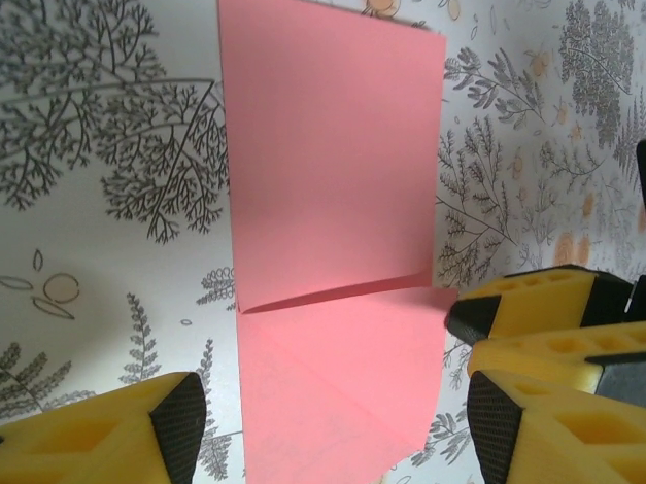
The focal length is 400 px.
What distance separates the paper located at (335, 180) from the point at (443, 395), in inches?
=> 5.4 in
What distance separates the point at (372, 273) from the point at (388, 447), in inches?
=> 3.5 in
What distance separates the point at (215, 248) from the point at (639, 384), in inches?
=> 5.1 in
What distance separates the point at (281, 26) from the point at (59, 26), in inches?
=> 2.4 in
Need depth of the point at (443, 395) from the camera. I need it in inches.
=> 8.4 in
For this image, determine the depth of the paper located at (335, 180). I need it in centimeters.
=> 14.9 cm
